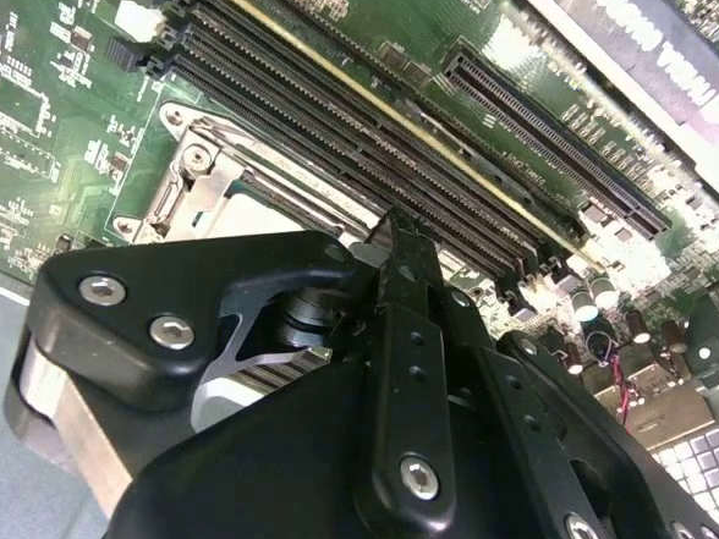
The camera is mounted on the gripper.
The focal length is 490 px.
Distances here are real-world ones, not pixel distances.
The straight-line distance between the spot at pixel (119,3) and the spot at pixel (250,246) is 9.2 cm.
The camera depth at the spot at pixel (147,307) is 7.3 cm.
The spot at pixel (250,246) has a depth from the camera of 9.8 cm.
